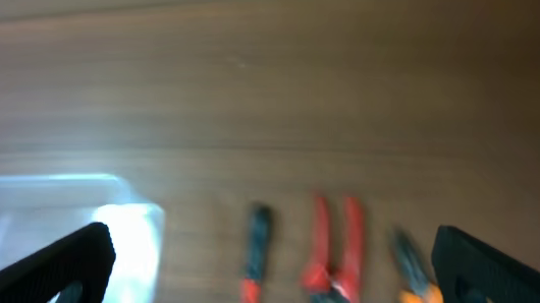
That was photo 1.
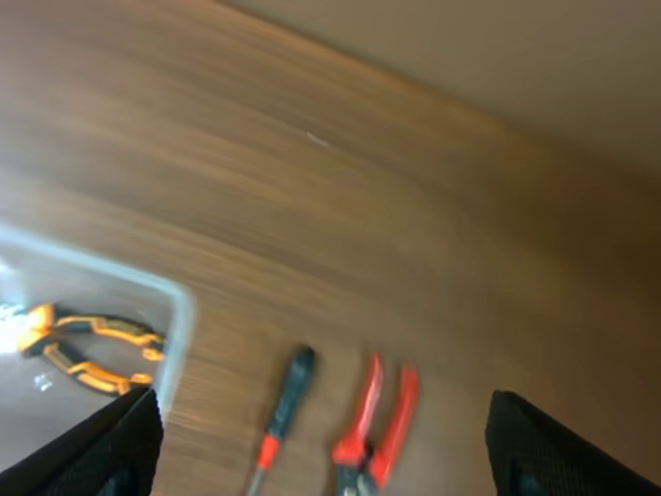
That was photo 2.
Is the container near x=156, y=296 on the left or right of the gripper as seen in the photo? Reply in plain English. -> To bring the tool in line with the container near x=156, y=296, nudge it left.
